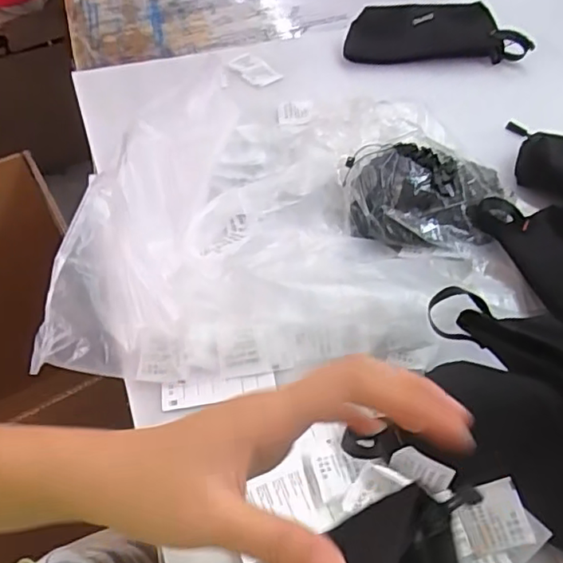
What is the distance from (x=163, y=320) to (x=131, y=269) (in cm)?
4.8

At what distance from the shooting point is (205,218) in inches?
18.60

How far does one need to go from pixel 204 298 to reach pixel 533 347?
23.0cm

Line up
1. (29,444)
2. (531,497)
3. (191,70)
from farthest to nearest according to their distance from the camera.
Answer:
(191,70) > (531,497) > (29,444)

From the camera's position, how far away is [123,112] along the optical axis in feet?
2.916

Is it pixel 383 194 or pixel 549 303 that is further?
pixel 383 194

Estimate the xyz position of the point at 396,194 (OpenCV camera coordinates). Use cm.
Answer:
(10.2, -7.7, 51.1)

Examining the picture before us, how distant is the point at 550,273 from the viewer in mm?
464

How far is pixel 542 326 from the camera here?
40.5 cm

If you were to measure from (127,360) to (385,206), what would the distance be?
256 millimetres

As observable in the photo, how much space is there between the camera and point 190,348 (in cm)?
44.8

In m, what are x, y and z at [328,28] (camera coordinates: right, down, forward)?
(0.068, -0.362, 0.823)

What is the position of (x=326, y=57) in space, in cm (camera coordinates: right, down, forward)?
(6.0, -29.7, 76.2)

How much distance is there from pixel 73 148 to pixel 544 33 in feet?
4.857

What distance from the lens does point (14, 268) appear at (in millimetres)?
1083

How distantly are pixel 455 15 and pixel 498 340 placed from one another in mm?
536

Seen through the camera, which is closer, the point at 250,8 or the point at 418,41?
the point at 418,41

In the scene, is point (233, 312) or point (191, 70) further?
point (191, 70)

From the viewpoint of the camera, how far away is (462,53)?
2.423 ft

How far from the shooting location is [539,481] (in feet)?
1.145

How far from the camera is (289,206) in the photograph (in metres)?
0.491

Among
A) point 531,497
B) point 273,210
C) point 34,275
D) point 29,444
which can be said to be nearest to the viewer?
point 29,444

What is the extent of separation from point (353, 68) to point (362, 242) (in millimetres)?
327
